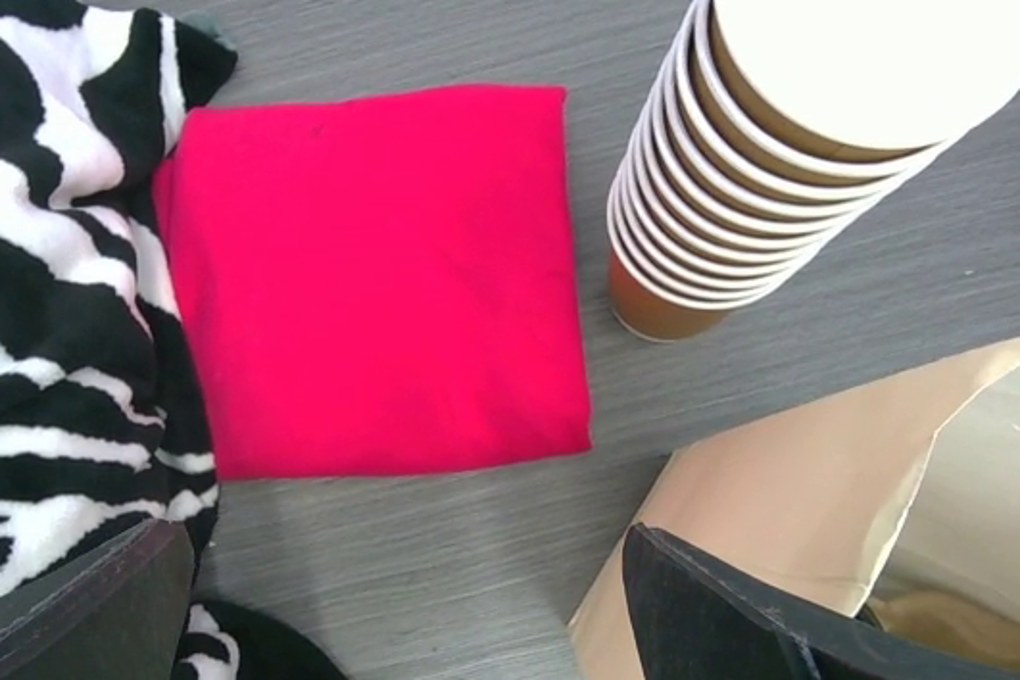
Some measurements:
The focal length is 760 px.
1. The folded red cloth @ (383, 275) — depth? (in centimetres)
41.1
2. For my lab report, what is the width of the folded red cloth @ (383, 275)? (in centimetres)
22.0
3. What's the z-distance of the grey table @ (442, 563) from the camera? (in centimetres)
40.6
